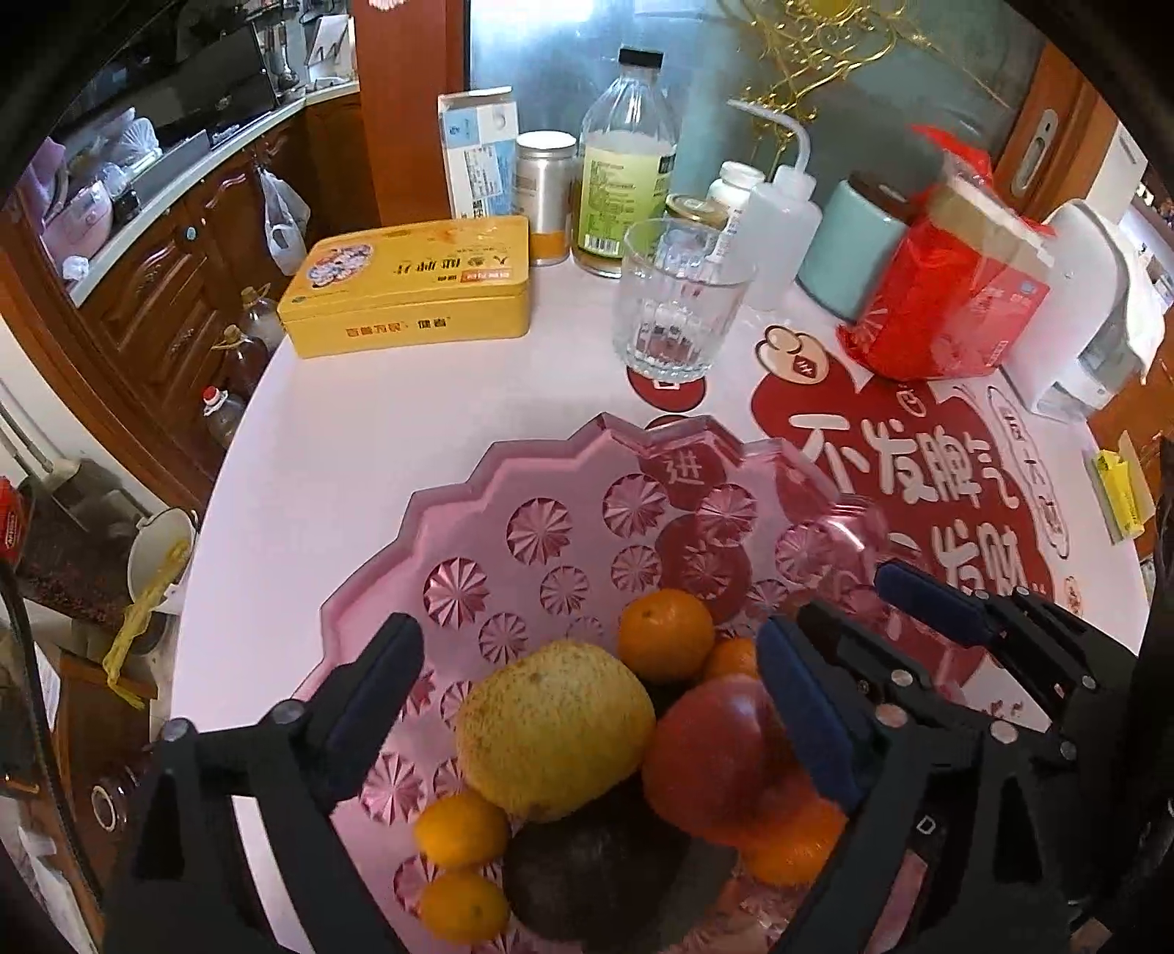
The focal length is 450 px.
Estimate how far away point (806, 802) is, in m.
0.097
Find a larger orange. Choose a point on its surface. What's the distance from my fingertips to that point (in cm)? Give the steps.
Where the fingertips would meet: pixel (583, 615), depth ≈ 13.1 cm
Larger orange: pixel (666, 630), depth ≈ 17.4 cm
Ahead = object depth − fingertip depth = 17.4 − 13.1 = 4.3 cm
Right of the fingertips ≈ 3.3 cm
Down from the fingertips ≈ 1.8 cm
Straight-line distance = √(ahead² + right² + down²) = √(4.3² + 3.3² + 1.8²) = 5.7 cm
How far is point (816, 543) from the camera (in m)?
0.190
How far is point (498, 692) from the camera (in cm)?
13.2
